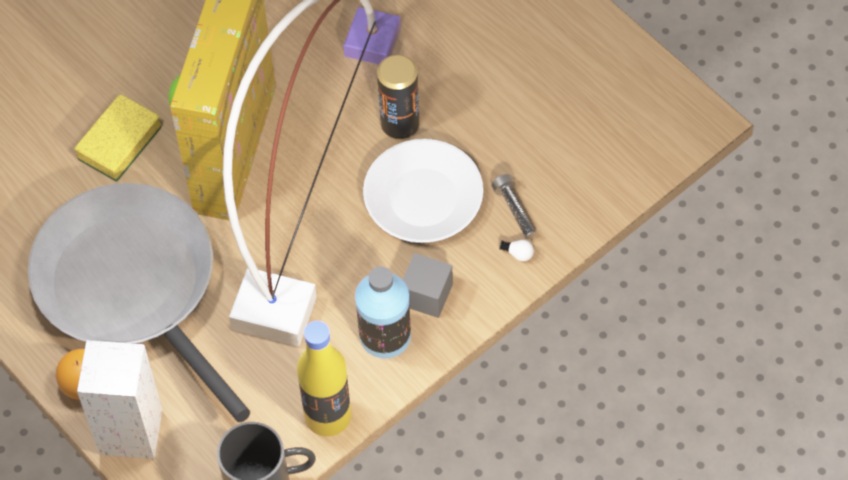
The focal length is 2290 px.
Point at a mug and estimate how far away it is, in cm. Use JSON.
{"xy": [258, 454], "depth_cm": 287.6}
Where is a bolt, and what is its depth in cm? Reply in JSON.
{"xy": [514, 205], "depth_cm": 302.5}
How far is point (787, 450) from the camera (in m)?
3.736
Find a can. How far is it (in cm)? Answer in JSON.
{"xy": [398, 96], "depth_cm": 300.5}
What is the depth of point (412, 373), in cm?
293.1
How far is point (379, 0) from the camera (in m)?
3.216
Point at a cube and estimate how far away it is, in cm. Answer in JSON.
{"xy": [428, 284], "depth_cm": 293.4}
